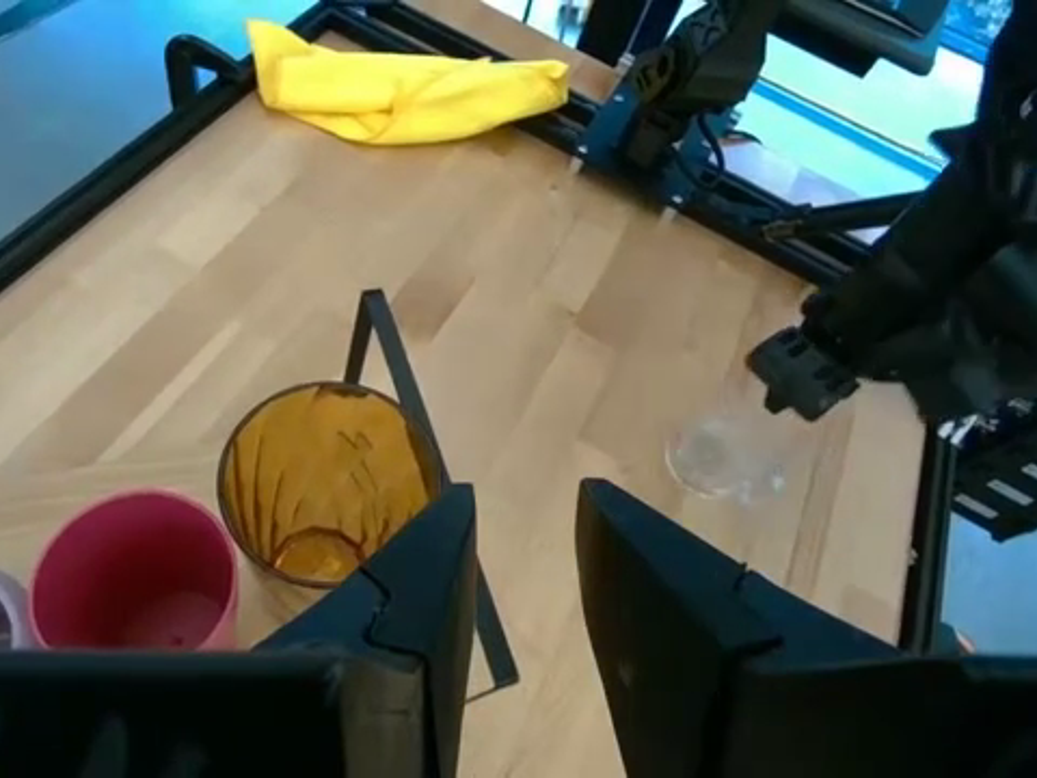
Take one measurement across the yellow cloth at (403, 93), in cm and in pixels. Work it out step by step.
Actual span ≈ 28.0 cm
Edge pixels: (257, 74), (538, 112)
Span in pixels = √((538 − 257)² + (112 − 74)²) = 284 px
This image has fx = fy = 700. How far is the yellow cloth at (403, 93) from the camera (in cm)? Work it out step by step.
Distance = focal length × actual span / span in pixels = 700 × 28.0 / 284 = 69.0 cm
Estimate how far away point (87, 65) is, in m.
1.885
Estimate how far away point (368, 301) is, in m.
0.361
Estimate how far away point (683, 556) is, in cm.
7.5
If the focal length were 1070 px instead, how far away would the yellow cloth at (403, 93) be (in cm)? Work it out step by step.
Distance = focal length × actual span / span in pixels = 1070 × 28.0 / 284 = 105.5 cm
